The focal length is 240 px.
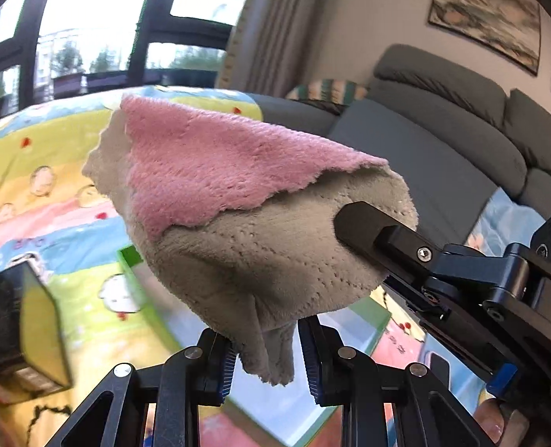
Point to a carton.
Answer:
[7, 329]

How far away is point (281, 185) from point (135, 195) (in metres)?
0.05

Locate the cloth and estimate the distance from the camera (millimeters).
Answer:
(249, 228), 73 millimeters

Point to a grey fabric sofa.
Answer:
[448, 134]

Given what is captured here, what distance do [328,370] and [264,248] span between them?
46 millimetres

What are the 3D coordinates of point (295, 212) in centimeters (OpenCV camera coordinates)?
(0.6, -0.4, 7.8)

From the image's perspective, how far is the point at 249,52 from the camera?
2.931 feet

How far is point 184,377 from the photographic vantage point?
0.06 m

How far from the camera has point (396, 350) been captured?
28.6 centimetres

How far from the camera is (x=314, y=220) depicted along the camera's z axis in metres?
0.08

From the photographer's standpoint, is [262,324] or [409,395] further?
[262,324]

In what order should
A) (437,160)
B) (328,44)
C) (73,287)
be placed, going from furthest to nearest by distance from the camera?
1. (328,44)
2. (437,160)
3. (73,287)

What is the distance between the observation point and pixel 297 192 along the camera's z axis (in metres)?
0.08

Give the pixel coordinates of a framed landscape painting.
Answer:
(484, 13)

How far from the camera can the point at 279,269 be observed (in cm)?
7.6

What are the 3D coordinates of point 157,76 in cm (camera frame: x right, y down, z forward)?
(-57.7, -75.7, 94.3)

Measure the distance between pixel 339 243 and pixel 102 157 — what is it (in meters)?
0.11

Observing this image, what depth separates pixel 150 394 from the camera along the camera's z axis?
56 mm

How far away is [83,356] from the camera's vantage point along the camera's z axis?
6.64 inches

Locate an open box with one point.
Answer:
[358,313]

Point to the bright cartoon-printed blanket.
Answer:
[38, 173]

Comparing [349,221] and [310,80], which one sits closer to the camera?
[349,221]
